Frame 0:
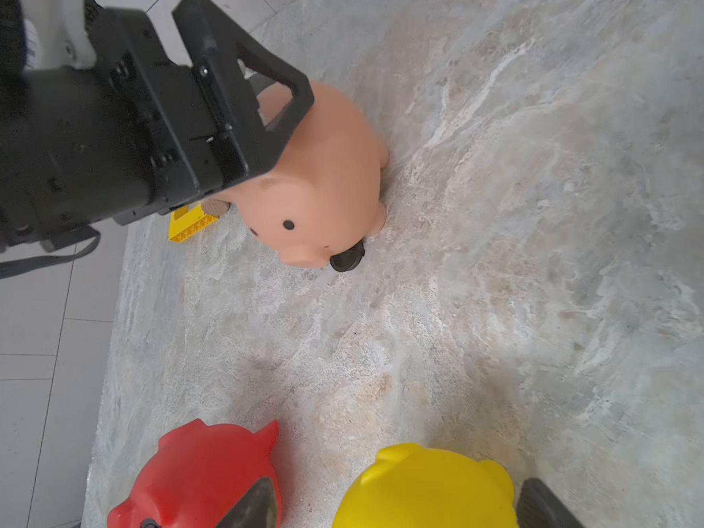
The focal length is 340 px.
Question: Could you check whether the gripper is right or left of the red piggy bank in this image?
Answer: Right

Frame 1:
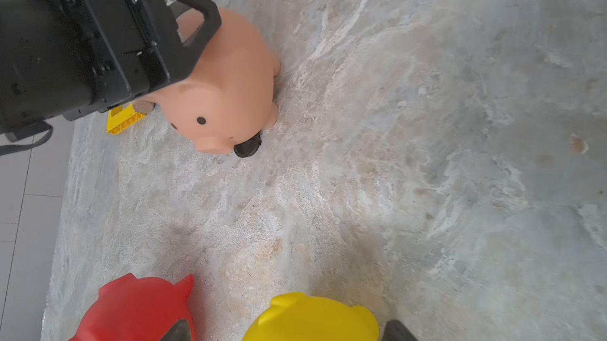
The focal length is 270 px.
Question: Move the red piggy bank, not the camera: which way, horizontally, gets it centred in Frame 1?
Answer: Right

